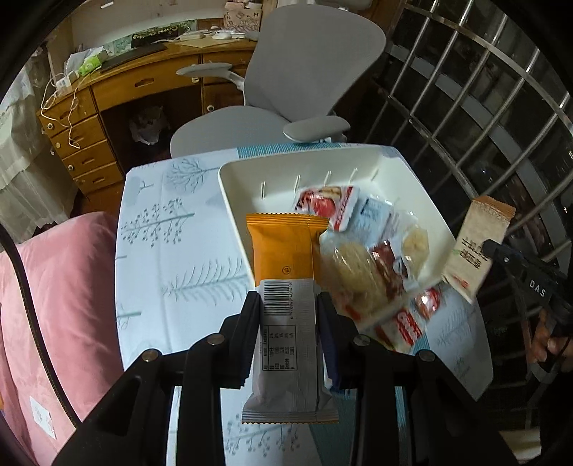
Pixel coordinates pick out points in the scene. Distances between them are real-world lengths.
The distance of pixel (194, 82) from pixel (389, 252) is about 37.4 in.
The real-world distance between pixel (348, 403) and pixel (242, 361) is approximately 10.3 in.
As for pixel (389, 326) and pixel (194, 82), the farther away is pixel (194, 82).
